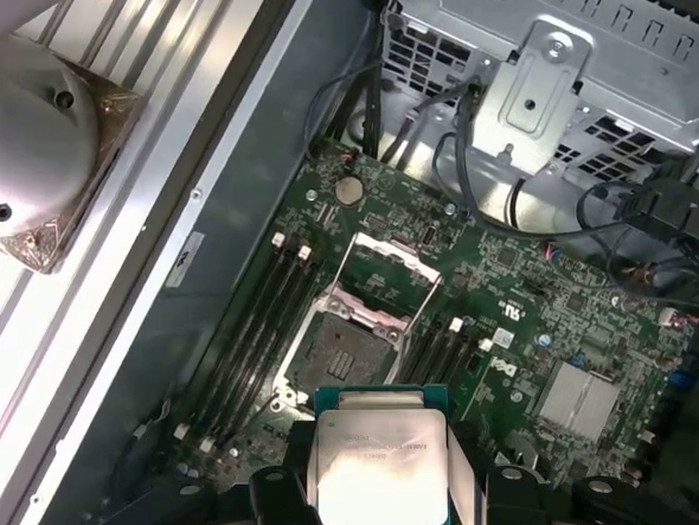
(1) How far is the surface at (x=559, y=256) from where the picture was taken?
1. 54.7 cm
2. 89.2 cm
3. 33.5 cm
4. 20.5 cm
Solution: 3.
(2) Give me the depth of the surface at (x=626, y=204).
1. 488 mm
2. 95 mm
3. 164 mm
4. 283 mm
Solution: 4.
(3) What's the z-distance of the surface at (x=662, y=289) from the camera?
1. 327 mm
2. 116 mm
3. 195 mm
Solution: 1.
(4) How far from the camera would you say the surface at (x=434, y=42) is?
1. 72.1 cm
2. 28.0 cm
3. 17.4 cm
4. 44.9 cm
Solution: 2.
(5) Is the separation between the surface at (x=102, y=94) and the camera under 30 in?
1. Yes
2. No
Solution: 1.
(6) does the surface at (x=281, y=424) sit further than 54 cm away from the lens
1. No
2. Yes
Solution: 1.
